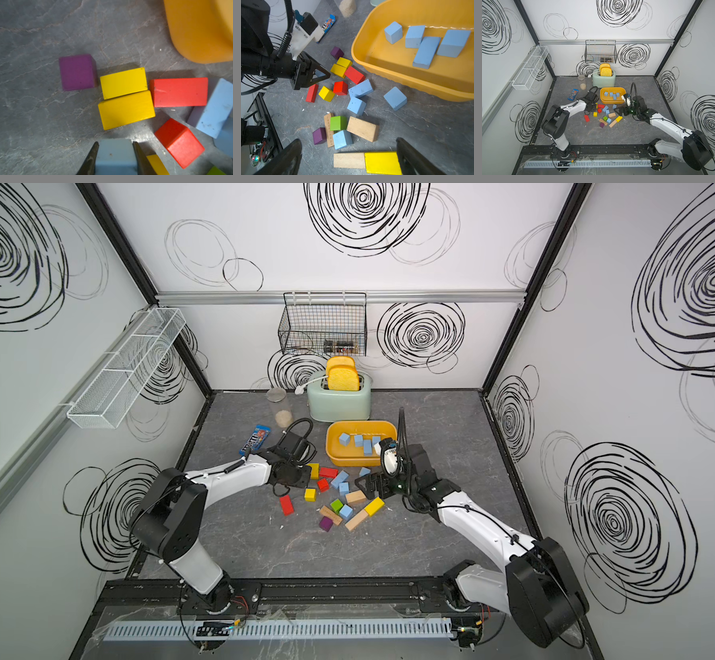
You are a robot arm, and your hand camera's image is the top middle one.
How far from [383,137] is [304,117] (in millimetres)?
257

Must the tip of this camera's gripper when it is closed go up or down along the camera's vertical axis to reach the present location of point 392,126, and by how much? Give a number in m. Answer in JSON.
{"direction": "down", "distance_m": 0.023}

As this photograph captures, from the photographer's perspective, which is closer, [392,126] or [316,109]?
[392,126]

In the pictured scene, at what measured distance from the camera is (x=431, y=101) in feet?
0.638

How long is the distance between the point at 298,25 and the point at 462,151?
34.0 centimetres

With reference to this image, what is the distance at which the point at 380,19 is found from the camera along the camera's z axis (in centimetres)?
26.5

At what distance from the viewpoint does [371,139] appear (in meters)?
0.185

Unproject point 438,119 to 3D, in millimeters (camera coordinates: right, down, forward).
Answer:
(138, 51, 181)

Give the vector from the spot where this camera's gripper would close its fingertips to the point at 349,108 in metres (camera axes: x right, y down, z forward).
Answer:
(-0.010, -0.005, 0.129)

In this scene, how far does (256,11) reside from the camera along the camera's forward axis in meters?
0.115

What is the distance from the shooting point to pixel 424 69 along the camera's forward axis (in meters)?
0.212

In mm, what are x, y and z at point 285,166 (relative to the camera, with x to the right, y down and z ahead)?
(-53, 54, 67)

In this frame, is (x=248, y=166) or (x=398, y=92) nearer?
(x=398, y=92)

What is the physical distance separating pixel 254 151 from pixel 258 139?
4.7 cm

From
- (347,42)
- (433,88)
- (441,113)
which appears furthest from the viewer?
(347,42)

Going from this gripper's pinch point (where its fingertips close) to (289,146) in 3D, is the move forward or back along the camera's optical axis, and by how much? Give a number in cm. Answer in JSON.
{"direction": "back", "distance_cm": 1.9}

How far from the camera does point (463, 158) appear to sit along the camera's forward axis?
157mm

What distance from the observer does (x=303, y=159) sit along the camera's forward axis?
265 millimetres

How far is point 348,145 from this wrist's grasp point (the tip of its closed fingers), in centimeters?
14.1

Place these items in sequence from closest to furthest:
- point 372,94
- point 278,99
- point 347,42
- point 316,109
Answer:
point 372,94
point 316,109
point 347,42
point 278,99

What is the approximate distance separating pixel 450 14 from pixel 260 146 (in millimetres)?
658

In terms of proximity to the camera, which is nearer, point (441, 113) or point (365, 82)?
point (441, 113)

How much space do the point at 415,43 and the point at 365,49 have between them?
0.370ft

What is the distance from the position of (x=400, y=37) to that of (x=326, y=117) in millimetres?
272

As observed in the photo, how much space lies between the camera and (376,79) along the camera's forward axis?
254mm

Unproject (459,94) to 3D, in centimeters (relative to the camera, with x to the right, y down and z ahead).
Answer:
(12.1, 0.8, 12.9)

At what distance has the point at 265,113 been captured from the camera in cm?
42.8
